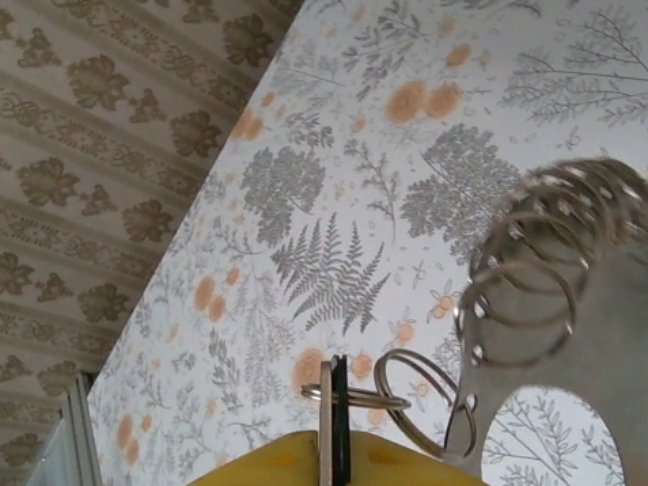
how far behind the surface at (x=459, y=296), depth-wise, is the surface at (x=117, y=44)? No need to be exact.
It's 29 cm deeper.
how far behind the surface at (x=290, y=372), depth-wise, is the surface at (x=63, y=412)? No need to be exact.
It's 36 cm deeper.
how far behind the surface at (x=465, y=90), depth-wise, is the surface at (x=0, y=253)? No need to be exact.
It's 27 cm deeper.
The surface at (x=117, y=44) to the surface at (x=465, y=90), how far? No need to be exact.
They're about 44 cm apart.
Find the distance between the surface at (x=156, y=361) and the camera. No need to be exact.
Roughly 63 cm from the viewpoint.
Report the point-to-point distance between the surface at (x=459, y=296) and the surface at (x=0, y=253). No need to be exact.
Around 61 cm.
